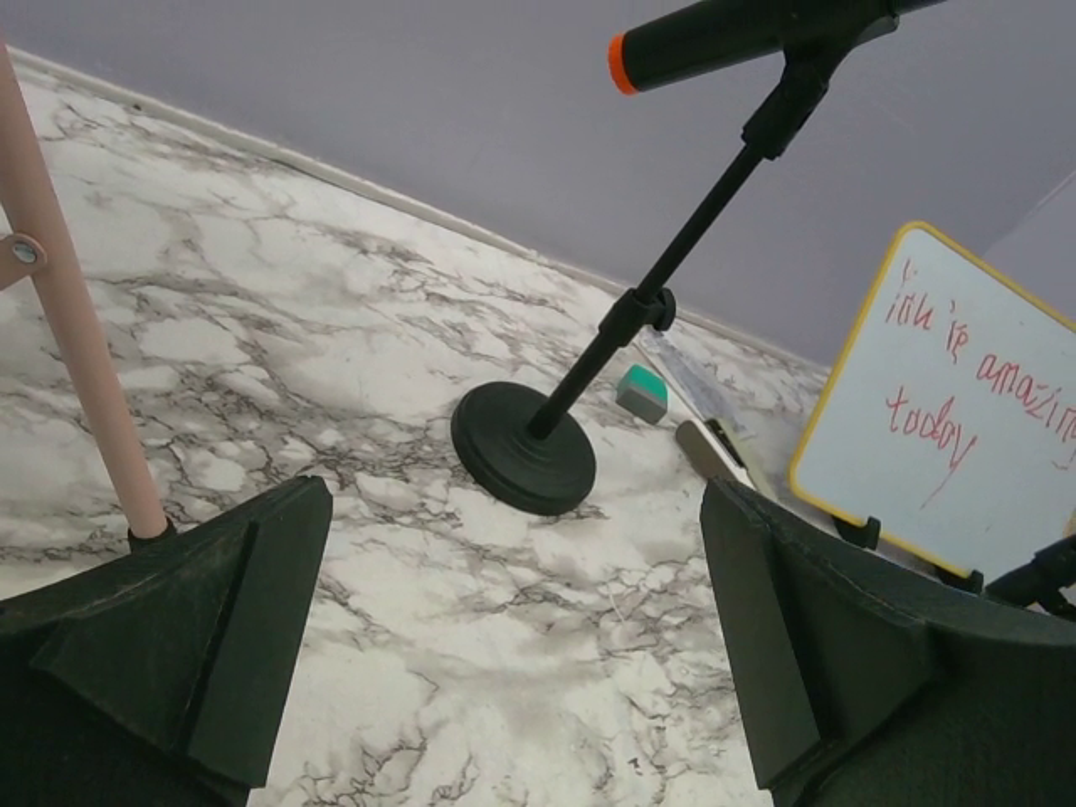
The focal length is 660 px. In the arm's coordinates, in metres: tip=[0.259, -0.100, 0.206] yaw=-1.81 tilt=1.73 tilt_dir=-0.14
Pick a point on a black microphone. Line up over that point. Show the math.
Black microphone: pixel (712, 34)
Going straight down, the gripper lands at: (281, 796)
Gap right in the picture ~ 0.057 m
Gap up in the picture ~ 0.273 m
Picture right, in the arm's axes = (cos(yaw), sin(yaw)) = (cos(-1.81), sin(-1.81)) = (-0.237, -0.972)
Picture up, in the arm's axes = (-sin(yaw), cos(yaw)) = (0.972, -0.237)
Move = gap right * picture right + gap up * picture up = 0.057 * (-0.237, -0.972) + 0.273 * (0.972, -0.237) = (0.252, -0.120) m
Target = tip + move = (0.259, -0.100) + (0.252, -0.120) = (0.511, -0.220) m
Distance to move = sqrt(0.252**2 + (-0.120)**2) = 0.279 m
Lined up to begin with (within 0.02 m)? 0.279 >= 0.02, so no
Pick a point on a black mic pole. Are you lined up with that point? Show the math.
Black mic pole: pixel (525, 449)
Going straight down, the gripper lands at: (281, 796)
Gap right in the picture ~ 0.091 m
Gap up in the picture ~ 0.229 m
Picture right, in the arm's axes = (cos(yaw), sin(yaw)) = (cos(-1.81), sin(-1.81)) = (-0.237, -0.972)
Picture up, in the arm's axes = (-sin(yaw), cos(yaw)) = (0.972, -0.237)
Move = gap right * picture right + gap up * picture up = 0.091 * (-0.237, -0.972) + 0.229 * (0.972, -0.237) = (0.201, -0.143) m
Target = tip + move = (0.259, -0.100) + (0.201, -0.143) = (0.460, -0.243) m
Distance to move = sqrt(0.201**2 + (-0.143)**2) = 0.247 m
Lined up (within 0.02 m)? 0.247 >= 0.02, so no
